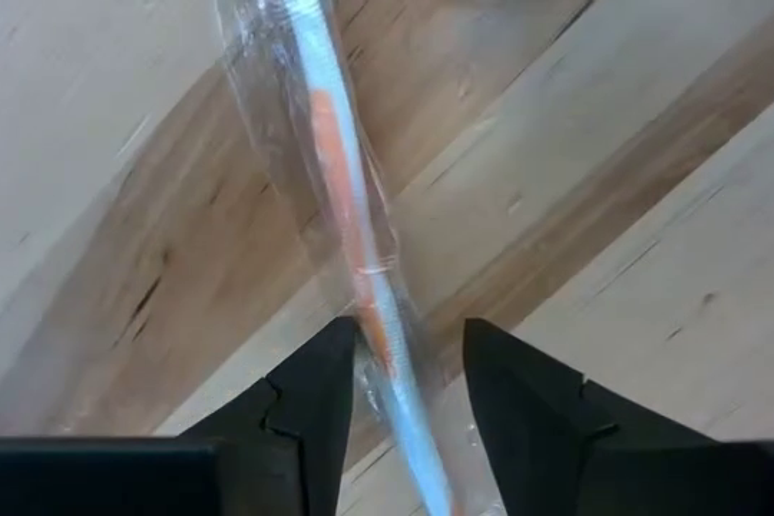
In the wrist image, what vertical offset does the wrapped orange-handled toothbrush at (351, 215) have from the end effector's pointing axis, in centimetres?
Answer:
Up 3 cm.
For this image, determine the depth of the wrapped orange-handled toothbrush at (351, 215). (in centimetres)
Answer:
10 cm.
